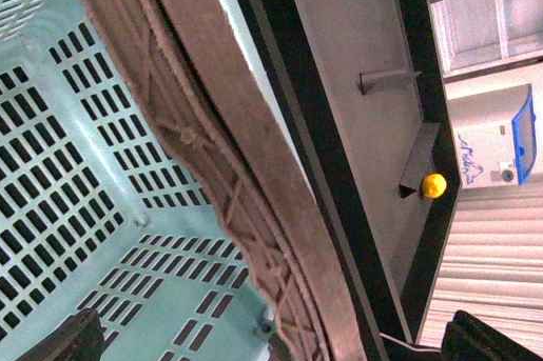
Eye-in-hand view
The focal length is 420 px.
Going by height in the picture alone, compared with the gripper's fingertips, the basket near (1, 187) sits higher.
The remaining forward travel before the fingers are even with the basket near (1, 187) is 9 inches.
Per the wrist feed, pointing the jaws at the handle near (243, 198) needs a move up.
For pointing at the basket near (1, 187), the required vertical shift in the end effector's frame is down.
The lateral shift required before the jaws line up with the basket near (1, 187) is 8 inches left.
